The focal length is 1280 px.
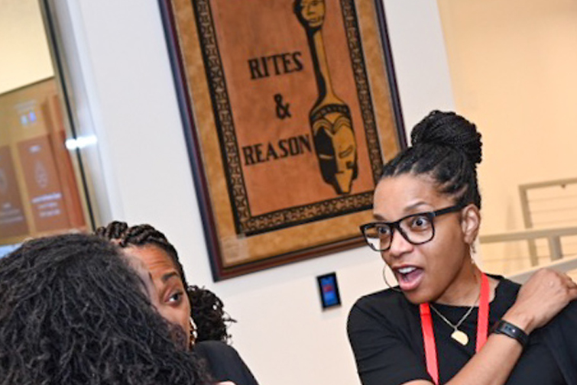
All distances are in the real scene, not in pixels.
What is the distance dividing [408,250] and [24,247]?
2.38 feet

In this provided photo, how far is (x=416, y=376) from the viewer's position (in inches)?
83.0

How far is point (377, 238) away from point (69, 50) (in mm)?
2189

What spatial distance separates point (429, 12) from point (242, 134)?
0.93 m

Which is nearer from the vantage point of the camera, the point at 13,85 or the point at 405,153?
the point at 405,153

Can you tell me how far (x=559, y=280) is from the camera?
211cm

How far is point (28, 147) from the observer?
416 cm

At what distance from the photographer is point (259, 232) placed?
171 inches

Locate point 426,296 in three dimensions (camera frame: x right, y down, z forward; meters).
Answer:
(0.23, 0.17, 2.13)

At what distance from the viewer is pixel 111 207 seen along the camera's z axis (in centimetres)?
412

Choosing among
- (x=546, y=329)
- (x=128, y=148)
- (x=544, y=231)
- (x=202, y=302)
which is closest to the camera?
(x=546, y=329)

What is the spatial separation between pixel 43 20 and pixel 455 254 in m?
2.37

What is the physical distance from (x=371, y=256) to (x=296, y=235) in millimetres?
340

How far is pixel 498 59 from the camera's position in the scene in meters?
11.5

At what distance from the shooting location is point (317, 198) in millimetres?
4462

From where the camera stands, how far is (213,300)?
2.65 m

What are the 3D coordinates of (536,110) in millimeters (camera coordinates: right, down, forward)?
(2291, -765, 11784)

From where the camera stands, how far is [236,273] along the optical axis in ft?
14.0

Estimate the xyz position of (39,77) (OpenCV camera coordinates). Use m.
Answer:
(-0.79, -0.36, 4.18)

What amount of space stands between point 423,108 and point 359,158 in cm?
35

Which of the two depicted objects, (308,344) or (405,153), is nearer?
(405,153)

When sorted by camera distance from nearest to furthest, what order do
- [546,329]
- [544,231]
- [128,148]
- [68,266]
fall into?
[68,266]
[546,329]
[128,148]
[544,231]

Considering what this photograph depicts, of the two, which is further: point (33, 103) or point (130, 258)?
point (33, 103)
